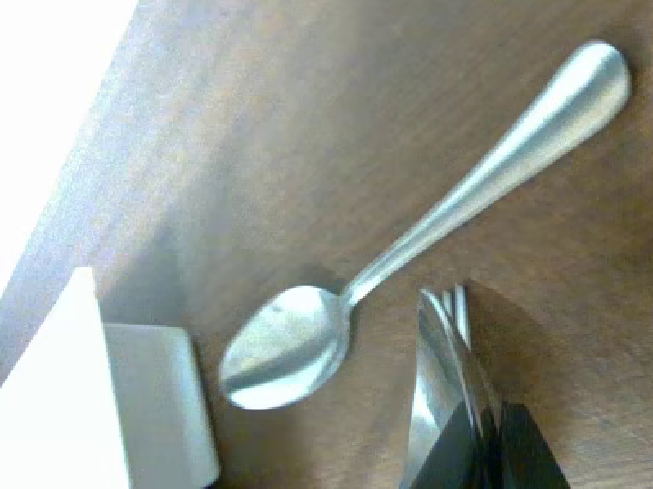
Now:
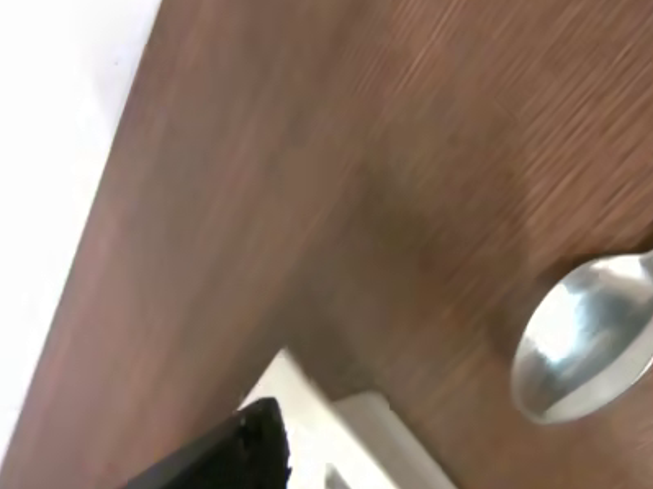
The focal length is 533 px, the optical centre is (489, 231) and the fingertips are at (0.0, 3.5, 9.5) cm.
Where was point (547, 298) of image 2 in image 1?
[269, 305]
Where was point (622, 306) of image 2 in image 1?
[306, 334]
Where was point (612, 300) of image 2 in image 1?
[302, 324]
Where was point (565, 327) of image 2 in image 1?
[267, 333]
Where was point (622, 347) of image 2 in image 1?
[296, 366]
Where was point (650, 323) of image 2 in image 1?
[317, 353]
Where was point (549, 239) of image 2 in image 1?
[300, 256]
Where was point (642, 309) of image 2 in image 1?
[319, 341]
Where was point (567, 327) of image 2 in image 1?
[268, 333]
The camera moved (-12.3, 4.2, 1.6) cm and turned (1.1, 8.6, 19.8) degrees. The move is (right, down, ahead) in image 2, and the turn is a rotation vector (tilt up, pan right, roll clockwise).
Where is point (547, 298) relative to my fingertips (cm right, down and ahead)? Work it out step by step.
In image 1: (269, 305)
Lens distortion: small
Corrected for the turn = (269, 305) rotated by (-1.1, -8.6, -19.8) degrees = (213, 411)
Disparity in x = 213 - 547 = -334 px
Pixels from centre = 213 - 489 = -276 px
Depth = (focal length × move right - pixels from centre × move ahead) / disparity = (533 × (-12.3) - (-276) × 1.6) / (-334) = (-6555.9 - (-441.6)) / (-334) = -6114.3 / (-334) = 18.3 cm
Right of the camera = (x - centre x) × depth / focal length = (547 - 489) × 18.3 / 533 = 2.0 cm
Down from the camera = (y - centre y) × depth / focal length = (298 - 231) × 18.3 / 533 = 2.3 cm
From the fingertips = (right, down, depth) - fingertips = (2.0, 2.3, 18.3) - (0.0, 3.5, 9.5) = (2.0, -1.2, 8.8) cm
Between the fingers? no
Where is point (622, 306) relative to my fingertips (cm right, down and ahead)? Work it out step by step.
In image 1: (306, 334)
Lens distortion: small
Corrected for the turn = (306, 334) rotated by (-1.1, -8.6, -19.8) degrees = (264, 425)
Disparity in x = 264 - 622 = -358 px
Pixels from centre = 264 - 489 = -225 px
Depth = (focal length × move right - pixels from centre × move ahead) / disparity = (533 × (-12.3) - (-225) × 1.6) / (-358) = (-6555.9 - (-360)) / (-358) = -6195.9 / (-358) = 17.3 cm
Right of the camera = (x - centre x) × depth / focal length = (622 - 489) × 17.3 / 533 = 4.3 cm
Down from the camera = (y - centre y) × depth / focal length = (306 - 231) × 17.3 / 533 = 2.4 cm
From the fingertips = (right, down, depth) - fingertips = (4.3, 2.4, 17.3) - (0.0, 3.5, 9.5) = (4.3, -1.1, 7.8) cm
Between the fingers? no
